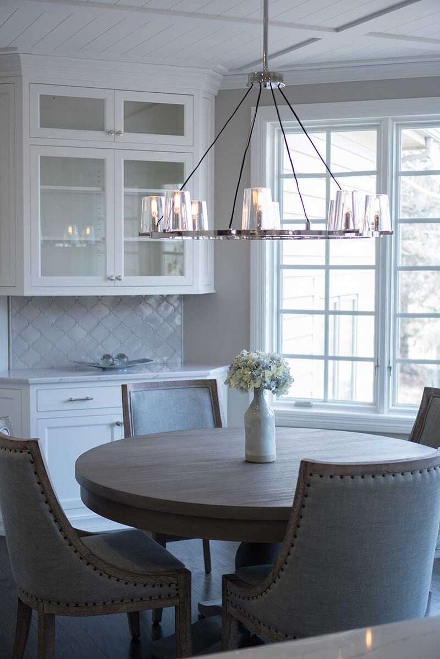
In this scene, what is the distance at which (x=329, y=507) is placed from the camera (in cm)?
188

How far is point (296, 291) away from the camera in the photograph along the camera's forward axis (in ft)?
14.8

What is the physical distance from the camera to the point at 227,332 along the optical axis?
4602 millimetres

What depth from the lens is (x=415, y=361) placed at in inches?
169

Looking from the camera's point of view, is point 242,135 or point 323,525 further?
point 242,135

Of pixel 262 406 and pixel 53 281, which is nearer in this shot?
pixel 262 406

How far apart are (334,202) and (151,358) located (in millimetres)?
2299

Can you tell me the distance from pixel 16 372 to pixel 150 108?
167cm

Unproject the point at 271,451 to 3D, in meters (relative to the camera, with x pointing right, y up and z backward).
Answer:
(0.18, -0.43, -2.65)

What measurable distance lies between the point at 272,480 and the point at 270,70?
271 cm

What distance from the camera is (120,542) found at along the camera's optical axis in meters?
2.62

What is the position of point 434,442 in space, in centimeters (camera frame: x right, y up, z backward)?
(89, -47, -314)

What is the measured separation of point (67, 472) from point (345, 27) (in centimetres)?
264

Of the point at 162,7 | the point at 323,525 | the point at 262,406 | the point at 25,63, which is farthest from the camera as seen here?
the point at 25,63

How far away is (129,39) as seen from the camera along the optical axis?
3717 millimetres

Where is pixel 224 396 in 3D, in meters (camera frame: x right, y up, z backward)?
(0.03, -0.40, -4.52)

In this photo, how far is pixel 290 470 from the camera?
2539 millimetres

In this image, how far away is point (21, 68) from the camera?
13.0ft

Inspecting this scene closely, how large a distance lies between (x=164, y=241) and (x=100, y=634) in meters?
2.17

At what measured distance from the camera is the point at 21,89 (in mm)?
4000

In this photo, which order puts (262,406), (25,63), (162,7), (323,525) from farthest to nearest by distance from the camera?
(25,63) → (162,7) → (262,406) → (323,525)

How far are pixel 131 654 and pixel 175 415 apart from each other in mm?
1061

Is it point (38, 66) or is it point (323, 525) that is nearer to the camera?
point (323, 525)
